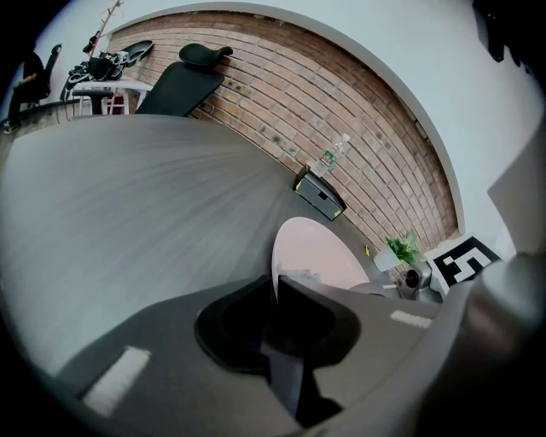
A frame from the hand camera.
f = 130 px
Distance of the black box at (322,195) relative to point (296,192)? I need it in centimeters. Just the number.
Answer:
9.2
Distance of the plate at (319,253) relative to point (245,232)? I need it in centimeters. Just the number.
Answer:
13.6
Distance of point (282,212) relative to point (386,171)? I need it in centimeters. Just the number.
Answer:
68.3
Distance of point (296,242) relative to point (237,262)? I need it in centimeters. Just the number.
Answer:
9.6
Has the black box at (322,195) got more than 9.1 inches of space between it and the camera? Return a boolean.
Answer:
true
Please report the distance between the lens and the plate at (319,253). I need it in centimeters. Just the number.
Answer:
21.9
